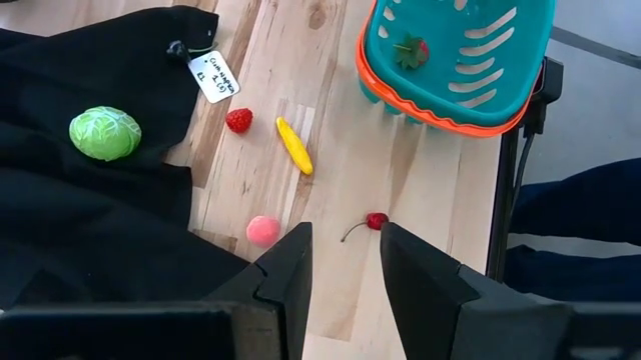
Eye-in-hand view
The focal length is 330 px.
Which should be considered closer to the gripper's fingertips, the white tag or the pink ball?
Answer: pink ball
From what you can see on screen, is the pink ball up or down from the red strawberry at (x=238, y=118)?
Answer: down
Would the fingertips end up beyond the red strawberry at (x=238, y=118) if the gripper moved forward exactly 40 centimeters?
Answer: yes
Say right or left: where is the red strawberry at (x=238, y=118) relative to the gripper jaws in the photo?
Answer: left
